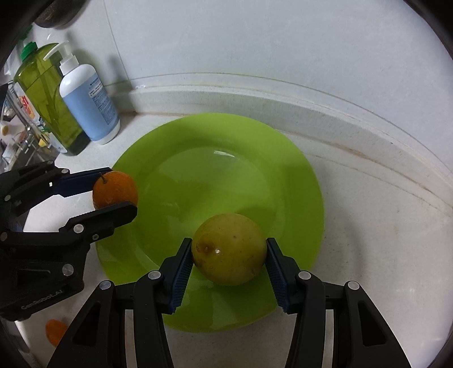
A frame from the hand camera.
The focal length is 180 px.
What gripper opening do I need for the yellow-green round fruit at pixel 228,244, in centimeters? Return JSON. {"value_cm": 4.5}
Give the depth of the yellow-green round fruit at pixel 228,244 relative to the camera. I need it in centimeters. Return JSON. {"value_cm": 9.1}
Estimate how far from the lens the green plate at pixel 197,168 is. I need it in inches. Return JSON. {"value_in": 7.0}
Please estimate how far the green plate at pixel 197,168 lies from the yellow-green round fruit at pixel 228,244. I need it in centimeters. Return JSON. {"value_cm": 10.6}
